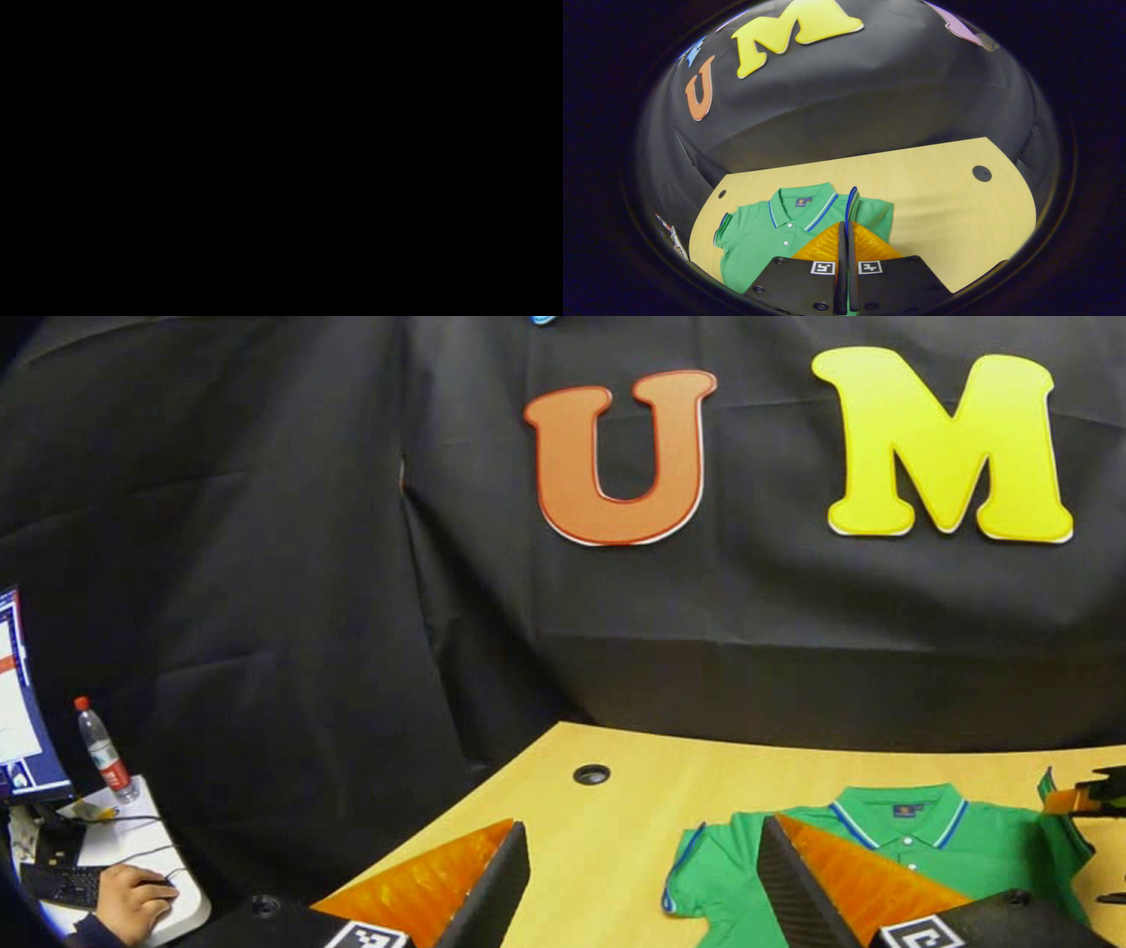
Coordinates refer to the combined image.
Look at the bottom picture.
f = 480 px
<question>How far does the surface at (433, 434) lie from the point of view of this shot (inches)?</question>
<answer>29.8 in</answer>
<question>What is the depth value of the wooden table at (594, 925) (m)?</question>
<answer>0.348 m</answer>
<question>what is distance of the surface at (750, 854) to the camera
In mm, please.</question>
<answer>401 mm</answer>
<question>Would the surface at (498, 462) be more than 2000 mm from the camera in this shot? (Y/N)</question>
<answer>N</answer>
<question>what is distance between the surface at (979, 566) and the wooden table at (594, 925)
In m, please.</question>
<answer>0.630 m</answer>
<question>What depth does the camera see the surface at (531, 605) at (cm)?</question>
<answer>77.1 cm</answer>
